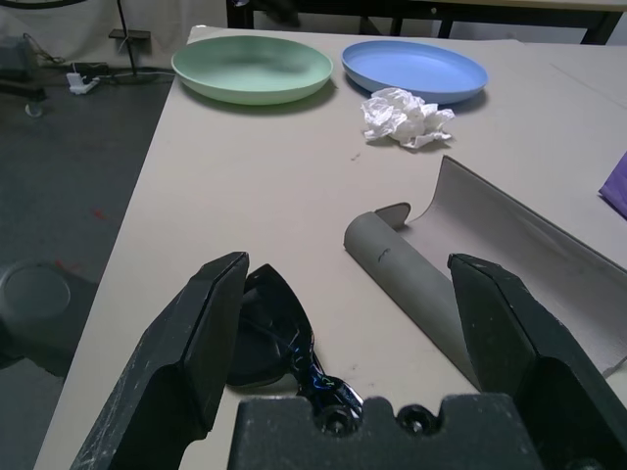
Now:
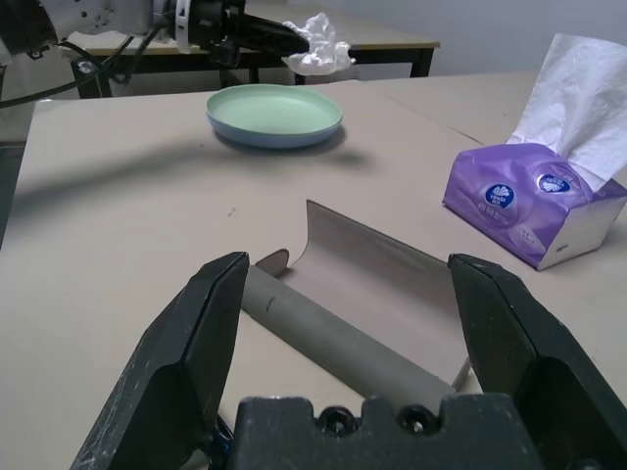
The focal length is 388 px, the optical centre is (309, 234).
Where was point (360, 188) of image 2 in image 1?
[498, 158]
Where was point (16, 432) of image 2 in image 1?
[138, 311]
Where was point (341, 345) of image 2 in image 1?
[453, 315]
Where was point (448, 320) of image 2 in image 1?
[582, 322]
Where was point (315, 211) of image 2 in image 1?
[451, 169]
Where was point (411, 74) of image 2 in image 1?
[584, 41]
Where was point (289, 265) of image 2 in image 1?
[407, 222]
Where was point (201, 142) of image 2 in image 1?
[336, 86]
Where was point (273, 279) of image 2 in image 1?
[392, 231]
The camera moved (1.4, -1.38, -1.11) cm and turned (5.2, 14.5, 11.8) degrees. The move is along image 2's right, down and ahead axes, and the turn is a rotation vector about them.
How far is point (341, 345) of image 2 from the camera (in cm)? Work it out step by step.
In image 1: (453, 315)
Lens distortion: small
With the camera's turn undone = (453, 315) rotated by (-5.2, -14.5, -11.8) degrees = (367, 326)
Shift in x = 367 - 341 = 26 px
Pixels from centre = 367 - 309 = 58 px
Depth = (focal length * move right - pixels from centre * move ahead) / shift = (388 * 1.4 - 58 * (-1.11)) / 26 = (543.2 - (-64.38)) / 26 = 607.58 / 26 = 23.4 cm
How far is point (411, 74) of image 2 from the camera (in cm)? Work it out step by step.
In image 1: (584, 41)
Lens distortion: small
With the camera's turn undone = (584, 41) rotated by (-5.2, -14.5, -11.8) degrees = (416, 68)
Shift in y = 68 - 74 = -6 px, too small to triangulate
Estimated depth ≈ 147.1 cm
